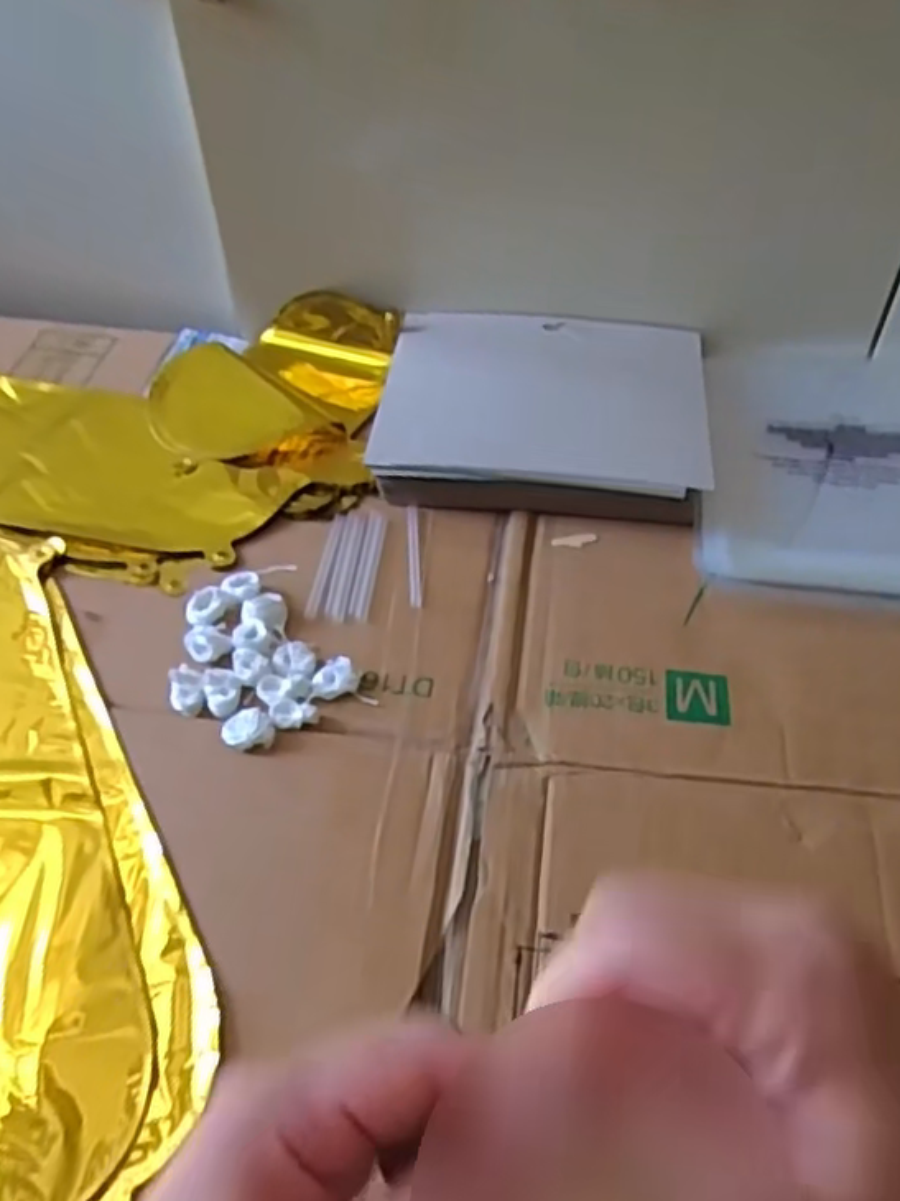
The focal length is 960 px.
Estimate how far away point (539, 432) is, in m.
0.600
